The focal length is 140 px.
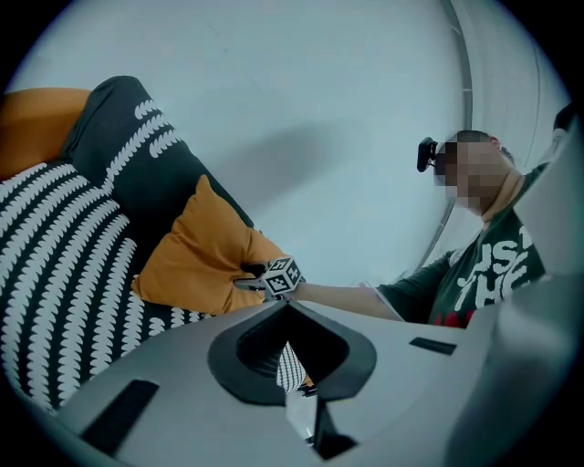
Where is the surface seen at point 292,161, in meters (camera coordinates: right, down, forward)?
(0.011, -0.275, 0.494)

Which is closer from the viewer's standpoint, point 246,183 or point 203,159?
point 203,159

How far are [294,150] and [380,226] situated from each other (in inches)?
33.16

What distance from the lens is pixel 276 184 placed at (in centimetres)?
53.3

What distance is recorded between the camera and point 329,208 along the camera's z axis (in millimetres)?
686

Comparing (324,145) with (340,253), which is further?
(340,253)

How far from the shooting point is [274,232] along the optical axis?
2.219 ft

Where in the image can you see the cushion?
(196, 251)

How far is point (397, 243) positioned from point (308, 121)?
1.374 meters

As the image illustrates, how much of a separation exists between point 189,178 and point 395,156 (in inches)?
37.89

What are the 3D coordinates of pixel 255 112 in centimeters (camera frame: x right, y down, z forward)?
(-10.9, -38.3, 34.6)

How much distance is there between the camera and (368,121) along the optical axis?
1.478 ft

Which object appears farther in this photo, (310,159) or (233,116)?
(310,159)

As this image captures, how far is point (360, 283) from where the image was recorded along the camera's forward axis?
1.267m

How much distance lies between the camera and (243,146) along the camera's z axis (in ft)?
1.335

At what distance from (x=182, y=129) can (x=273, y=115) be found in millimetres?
295

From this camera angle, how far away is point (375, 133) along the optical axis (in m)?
0.491

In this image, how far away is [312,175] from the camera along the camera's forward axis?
1.811 feet
